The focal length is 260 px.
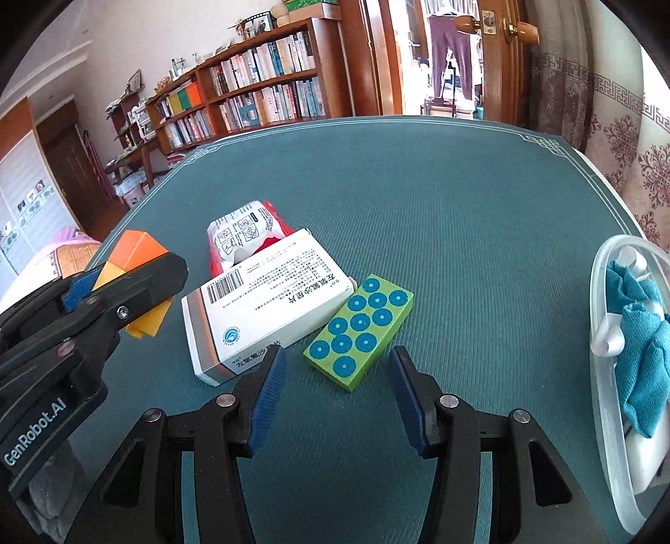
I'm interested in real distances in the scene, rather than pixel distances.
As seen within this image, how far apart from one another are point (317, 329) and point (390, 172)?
181 mm

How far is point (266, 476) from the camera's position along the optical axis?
0.318ft

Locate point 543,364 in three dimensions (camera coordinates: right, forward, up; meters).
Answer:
(0.115, 0.102, -0.045)

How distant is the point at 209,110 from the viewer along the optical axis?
46.18 inches

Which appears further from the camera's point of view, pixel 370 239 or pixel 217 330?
pixel 370 239

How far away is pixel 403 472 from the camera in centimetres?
9.0

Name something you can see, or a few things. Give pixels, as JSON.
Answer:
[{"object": "clear bowl", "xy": [603, 376]}]

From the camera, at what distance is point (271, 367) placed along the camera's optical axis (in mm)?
99

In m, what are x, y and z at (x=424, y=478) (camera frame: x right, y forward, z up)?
(0.040, 0.086, -0.088)

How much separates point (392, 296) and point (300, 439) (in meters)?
0.09

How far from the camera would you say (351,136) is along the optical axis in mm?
325

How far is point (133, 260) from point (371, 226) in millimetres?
160

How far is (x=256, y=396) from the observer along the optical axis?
0.08 meters

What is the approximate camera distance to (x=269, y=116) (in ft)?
3.76

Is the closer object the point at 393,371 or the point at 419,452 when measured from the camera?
the point at 419,452

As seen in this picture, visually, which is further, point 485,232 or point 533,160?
point 533,160

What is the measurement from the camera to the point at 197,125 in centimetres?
135.2

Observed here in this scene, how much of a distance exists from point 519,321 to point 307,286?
127 millimetres
